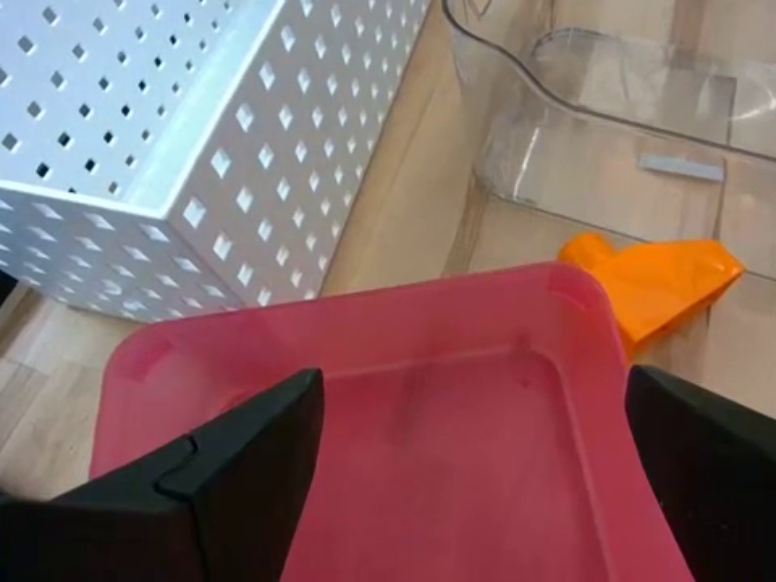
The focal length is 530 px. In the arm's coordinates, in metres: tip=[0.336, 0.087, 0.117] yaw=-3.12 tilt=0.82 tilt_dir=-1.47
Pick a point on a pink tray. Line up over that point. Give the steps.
Pink tray: pixel (479, 484)
Spot straight below the gripper: (481, 476)
Offset right in the picture: about -0.002 m
Offset up in the picture: about -0.003 m
Picture right, in the arm's axes = (cos(yaw), sin(yaw)) = (cos(-3.12), sin(-3.12)) = (-1.000, -0.022)
Picture up, in the arm's axes = (-sin(yaw), cos(yaw)) = (0.022, -1.000)
Move = offset right * picture right + offset up * picture up = -0.002 * (-1.000, -0.022) + (-0.003) * (0.022, -1.000) = (0.002, 0.003) m
New position = tip + move = (0.336, 0.087) + (0.002, 0.003) = (0.338, 0.090) m
Length of the move = sqrt(0.002^2 + 0.003^2) = 0.004 m
Already lined up (within 0.02 m)? 0.004 < 0.02, so yes
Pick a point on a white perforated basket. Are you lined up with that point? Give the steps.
White perforated basket: pixel (144, 136)
Spot straight below the gripper: (481, 476)
Offset right in the picture: about -0.195 m
Offset up in the picture: about 0.197 m
Picture right, in the arm's axes = (cos(yaw), sin(yaw)) = (cos(-3.12), sin(-3.12)) = (-1.000, -0.022)
Picture up, in the arm's axes = (-sin(yaw), cos(yaw)) = (0.022, -1.000)
Move = offset right * picture right + offset up * picture up = -0.195 * (-1.000, -0.022) + 0.197 * (0.022, -1.000) = (0.199, -0.193) m
New position = tip + move = (0.336, 0.087) + (0.199, -0.193) = (0.535, -0.106) m
Length of the move = sqrt(0.199^2 + (-0.193)^2) = 0.277 m
Lined up (within 0.02 m)? 0.277 >= 0.02, so no
